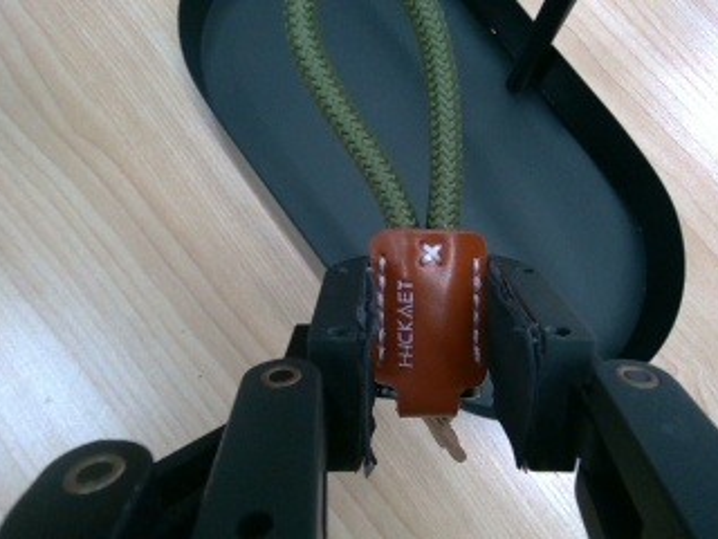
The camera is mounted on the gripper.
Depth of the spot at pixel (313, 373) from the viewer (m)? 0.071
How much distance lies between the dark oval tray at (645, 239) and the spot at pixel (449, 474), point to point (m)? 0.156
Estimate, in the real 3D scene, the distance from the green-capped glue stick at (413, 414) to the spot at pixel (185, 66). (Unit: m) green-capped glue stick not found
